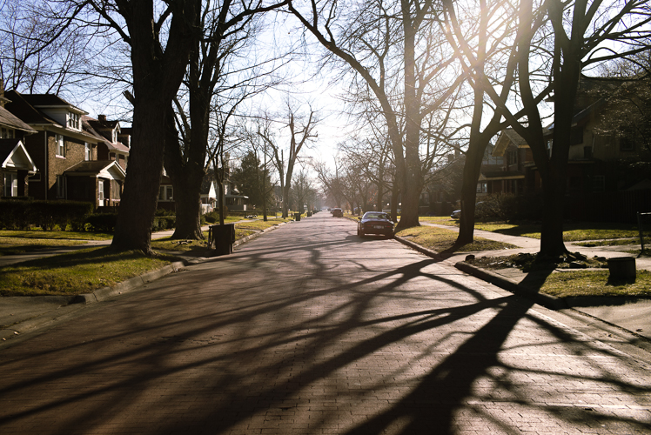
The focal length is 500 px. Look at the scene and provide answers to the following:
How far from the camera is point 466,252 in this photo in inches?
669

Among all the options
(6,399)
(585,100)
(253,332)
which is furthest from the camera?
(585,100)

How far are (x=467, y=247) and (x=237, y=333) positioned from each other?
12.5 metres

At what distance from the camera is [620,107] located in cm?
2862

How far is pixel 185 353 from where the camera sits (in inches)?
229

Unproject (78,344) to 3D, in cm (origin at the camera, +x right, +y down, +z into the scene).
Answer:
(-314, 161, 637)

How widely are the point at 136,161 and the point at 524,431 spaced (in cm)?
1295

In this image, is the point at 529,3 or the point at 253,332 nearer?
the point at 253,332

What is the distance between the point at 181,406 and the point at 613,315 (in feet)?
21.0

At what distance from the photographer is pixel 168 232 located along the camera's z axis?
2844 centimetres

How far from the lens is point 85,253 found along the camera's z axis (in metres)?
13.7

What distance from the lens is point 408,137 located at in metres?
30.2

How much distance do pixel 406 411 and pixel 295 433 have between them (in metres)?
0.97

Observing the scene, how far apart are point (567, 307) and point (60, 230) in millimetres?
24450

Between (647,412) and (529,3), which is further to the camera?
(529,3)

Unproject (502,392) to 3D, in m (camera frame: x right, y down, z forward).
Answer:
(1.60, 1.59, 4.53)

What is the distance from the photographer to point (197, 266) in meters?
15.2

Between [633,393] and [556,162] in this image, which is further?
[556,162]

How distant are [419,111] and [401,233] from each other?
10368 mm

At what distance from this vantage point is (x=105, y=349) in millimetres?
6074

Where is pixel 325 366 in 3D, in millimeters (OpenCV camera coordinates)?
(5, 1578, 5293)

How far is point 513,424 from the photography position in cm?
384

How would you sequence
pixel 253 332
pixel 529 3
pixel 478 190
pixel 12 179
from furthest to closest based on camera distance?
pixel 478 190, pixel 12 179, pixel 529 3, pixel 253 332
